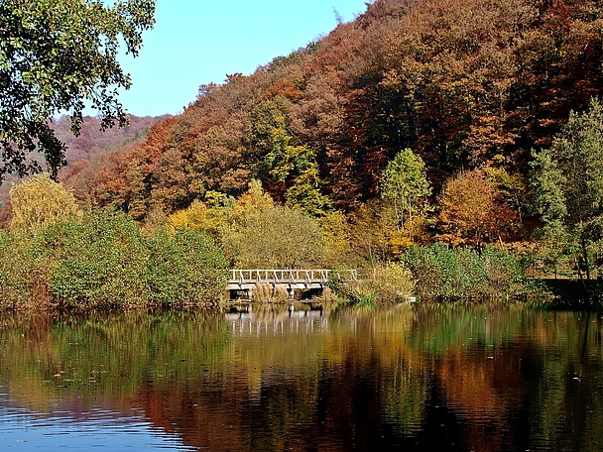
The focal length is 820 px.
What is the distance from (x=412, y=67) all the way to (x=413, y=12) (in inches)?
801

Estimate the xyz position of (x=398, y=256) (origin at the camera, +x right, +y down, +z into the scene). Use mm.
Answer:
(5319, 1664, 44891)

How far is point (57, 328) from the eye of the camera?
2709cm

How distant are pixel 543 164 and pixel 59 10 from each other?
3155cm

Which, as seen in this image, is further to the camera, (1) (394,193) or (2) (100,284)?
(1) (394,193)

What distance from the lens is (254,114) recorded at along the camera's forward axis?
222 feet

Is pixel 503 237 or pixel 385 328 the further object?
pixel 503 237

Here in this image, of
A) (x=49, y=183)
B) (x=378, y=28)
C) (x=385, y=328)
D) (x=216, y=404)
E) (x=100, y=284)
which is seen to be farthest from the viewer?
(x=378, y=28)

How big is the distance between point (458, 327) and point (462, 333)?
2068 mm

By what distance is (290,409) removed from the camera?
13.4 meters

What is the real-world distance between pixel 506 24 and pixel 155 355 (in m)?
36.6

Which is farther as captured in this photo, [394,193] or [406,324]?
[394,193]

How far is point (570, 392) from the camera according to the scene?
591 inches

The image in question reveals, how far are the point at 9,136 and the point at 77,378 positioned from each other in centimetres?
747

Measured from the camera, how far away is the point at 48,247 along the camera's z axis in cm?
3485

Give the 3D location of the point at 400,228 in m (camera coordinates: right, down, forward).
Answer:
(5.53, 0.14, 45.70)

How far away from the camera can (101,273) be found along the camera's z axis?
34.1m

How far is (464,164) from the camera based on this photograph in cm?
4930

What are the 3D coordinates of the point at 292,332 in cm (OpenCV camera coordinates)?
(-30, 340, 2603)

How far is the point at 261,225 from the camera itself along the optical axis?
45.4 meters

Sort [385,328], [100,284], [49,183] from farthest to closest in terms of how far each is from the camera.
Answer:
[49,183], [100,284], [385,328]

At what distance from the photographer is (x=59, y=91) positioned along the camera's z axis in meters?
10.6

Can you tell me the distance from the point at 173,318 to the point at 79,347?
31.4ft
